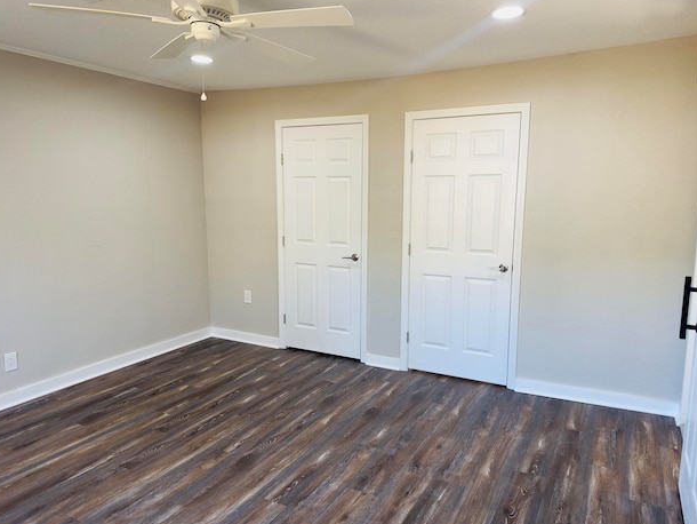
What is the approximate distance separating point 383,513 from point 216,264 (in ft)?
10.8

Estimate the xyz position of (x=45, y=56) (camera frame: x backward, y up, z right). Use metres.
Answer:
(-3.35, 1.43, -2.12)

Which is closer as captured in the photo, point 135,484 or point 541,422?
point 135,484

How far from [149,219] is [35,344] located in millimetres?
1357

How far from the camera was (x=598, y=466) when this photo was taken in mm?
2599

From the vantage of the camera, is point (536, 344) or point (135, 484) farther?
point (536, 344)

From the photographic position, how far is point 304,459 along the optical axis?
2.69m

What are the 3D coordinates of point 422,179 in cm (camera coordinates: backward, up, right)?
(-382, 66, 59)

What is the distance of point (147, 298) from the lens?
430cm

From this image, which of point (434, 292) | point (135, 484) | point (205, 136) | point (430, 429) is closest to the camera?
point (135, 484)

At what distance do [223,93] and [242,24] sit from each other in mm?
2760

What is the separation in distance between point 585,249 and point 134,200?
11.9 ft

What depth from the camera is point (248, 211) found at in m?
4.65

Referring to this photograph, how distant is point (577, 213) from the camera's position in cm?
328

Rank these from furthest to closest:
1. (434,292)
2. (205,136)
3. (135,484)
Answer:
1. (205,136)
2. (434,292)
3. (135,484)

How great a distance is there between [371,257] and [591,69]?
2.11 meters

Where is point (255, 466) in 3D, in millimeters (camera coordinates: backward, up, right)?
(-2627, -1130, -515)

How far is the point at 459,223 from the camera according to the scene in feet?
12.2

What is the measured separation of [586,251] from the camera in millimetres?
3282

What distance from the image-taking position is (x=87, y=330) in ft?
12.5

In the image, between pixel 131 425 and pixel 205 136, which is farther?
pixel 205 136

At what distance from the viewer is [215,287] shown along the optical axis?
4.95 meters

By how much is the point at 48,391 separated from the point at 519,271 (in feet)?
11.8
